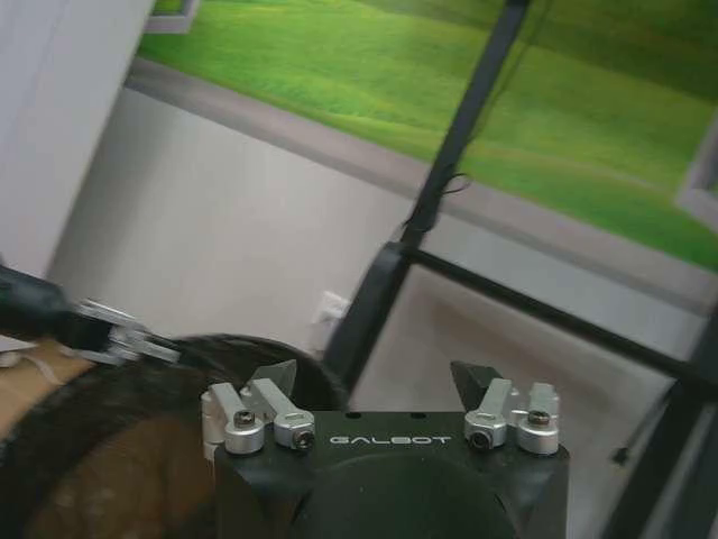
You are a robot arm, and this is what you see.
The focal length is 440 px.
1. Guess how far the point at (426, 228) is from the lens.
807mm, roughly.
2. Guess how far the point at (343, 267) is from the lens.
974mm, roughly.
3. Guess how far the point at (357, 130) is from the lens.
978mm, roughly.
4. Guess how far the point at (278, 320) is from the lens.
1006mm, roughly.
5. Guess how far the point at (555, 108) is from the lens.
879mm, roughly.
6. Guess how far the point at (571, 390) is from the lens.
856mm, roughly.
